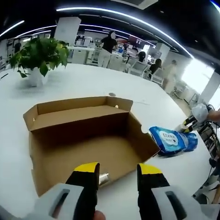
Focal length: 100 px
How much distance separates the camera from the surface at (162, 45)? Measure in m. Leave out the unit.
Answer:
3.783
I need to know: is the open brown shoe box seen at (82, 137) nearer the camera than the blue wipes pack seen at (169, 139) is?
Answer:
yep
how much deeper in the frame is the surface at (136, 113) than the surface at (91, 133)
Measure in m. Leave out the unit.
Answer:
0.191
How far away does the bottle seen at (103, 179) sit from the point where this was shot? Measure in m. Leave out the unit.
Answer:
0.182
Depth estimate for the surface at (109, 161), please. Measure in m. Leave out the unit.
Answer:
0.244
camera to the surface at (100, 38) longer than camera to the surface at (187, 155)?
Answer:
yep
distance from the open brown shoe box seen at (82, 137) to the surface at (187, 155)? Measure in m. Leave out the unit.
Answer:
0.484
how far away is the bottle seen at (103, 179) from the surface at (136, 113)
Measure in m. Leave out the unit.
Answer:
0.359
